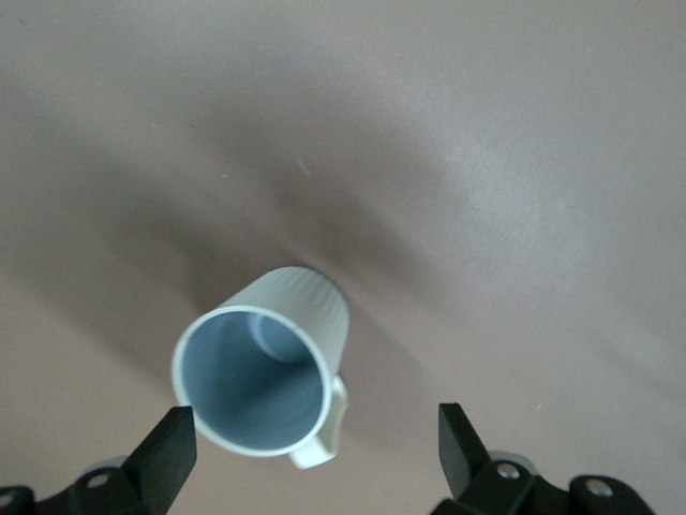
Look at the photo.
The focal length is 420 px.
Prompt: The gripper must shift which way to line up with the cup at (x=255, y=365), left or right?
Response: Left.

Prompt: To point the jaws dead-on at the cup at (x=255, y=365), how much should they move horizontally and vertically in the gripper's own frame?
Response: Left: 1.9 inches, down: 1.0 inches.

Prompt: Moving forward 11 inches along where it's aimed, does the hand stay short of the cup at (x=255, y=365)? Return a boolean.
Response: False

